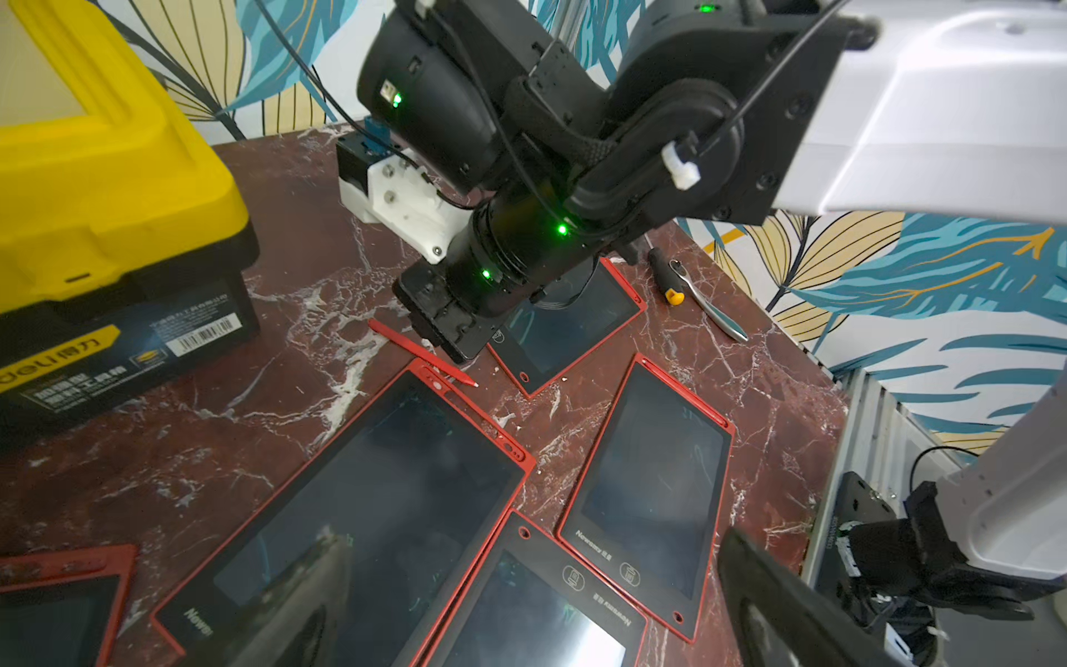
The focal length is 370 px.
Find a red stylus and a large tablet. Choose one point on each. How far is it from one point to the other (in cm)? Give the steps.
Red stylus: at (379, 327), depth ≈ 35.3 cm
Large tablet: at (642, 510), depth ≈ 35.5 cm
Gap across the image ≈ 29.7 cm
Depth gap = 35.5 − 35.3 = 0.2 cm
Distance = √(gap across the image² + depth gap²) = √(29.7² + 0.2²) = 29.7 cm
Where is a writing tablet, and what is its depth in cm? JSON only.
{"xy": [542, 341], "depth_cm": 41.0}
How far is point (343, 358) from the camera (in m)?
0.330
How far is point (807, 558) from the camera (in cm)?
39.9
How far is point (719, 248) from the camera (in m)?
0.672
